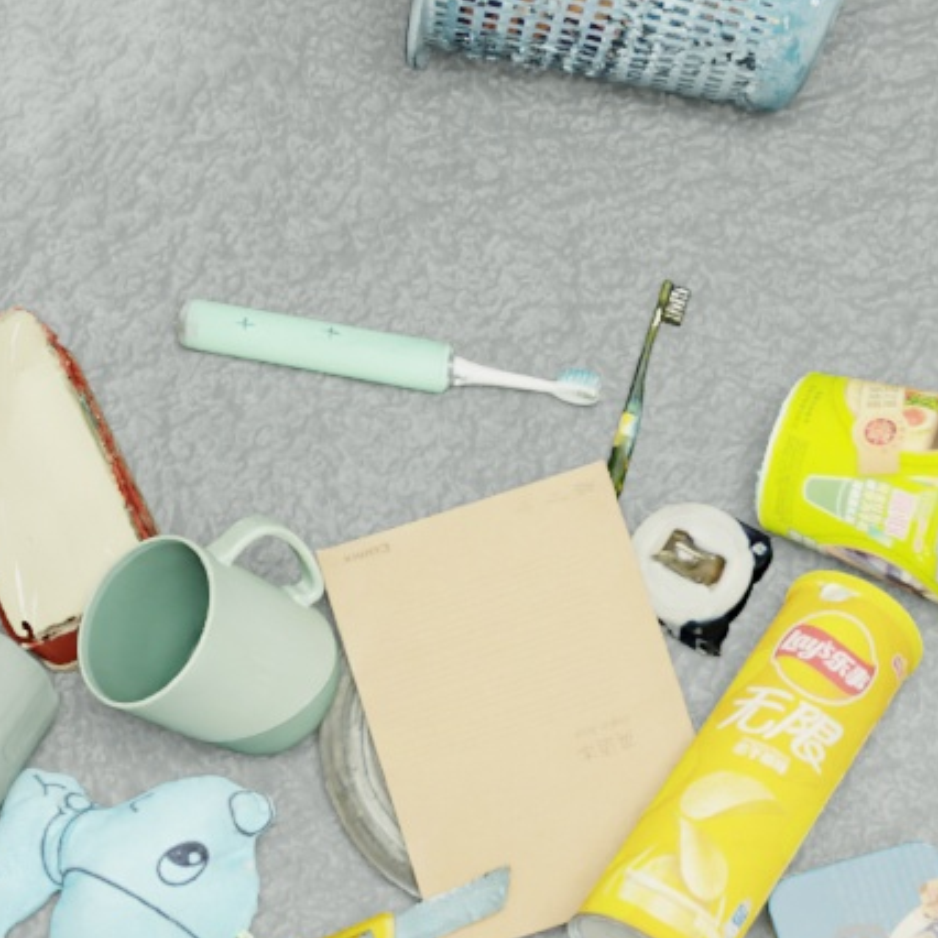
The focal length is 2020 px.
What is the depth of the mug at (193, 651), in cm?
96.3
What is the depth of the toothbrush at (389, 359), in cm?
104.3
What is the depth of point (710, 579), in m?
0.984
